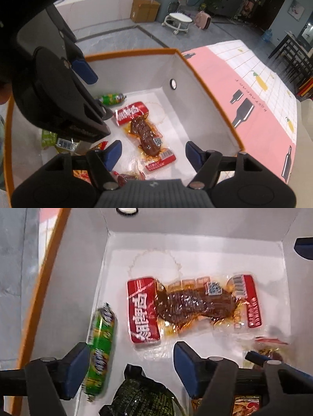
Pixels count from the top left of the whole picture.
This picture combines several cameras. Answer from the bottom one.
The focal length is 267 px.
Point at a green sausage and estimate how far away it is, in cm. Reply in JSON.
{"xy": [100, 350], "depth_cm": 24.2}
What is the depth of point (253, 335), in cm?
24.4
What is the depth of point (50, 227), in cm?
34.5
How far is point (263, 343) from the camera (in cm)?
22.5
